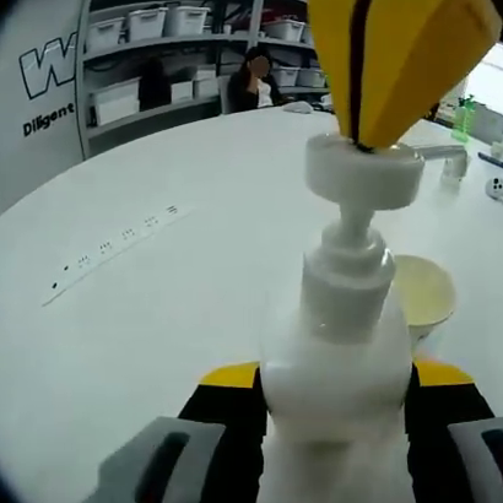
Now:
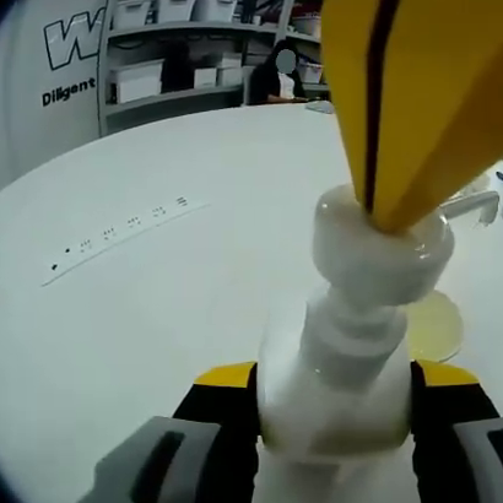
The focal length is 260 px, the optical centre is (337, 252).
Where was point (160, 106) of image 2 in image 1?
[140, 124]
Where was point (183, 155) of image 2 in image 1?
[169, 166]
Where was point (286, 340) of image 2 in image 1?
[282, 300]
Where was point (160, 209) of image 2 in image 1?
[152, 219]
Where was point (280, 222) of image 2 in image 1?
[269, 218]
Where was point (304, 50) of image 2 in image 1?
[277, 54]
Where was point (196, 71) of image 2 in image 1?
[173, 86]
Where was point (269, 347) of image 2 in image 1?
[266, 309]
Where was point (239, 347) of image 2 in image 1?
[241, 338]
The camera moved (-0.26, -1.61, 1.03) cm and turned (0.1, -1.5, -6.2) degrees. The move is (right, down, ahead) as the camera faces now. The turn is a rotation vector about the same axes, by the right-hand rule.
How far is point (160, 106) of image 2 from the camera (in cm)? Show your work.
In image 1: (140, 124)
Lens distortion: too large to triangulate
Estimated depth ≈ 168.0 cm
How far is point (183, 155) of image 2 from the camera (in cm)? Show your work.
In image 1: (169, 166)
Lens distortion: too large to triangulate
Estimated depth ≈ 47.5 cm
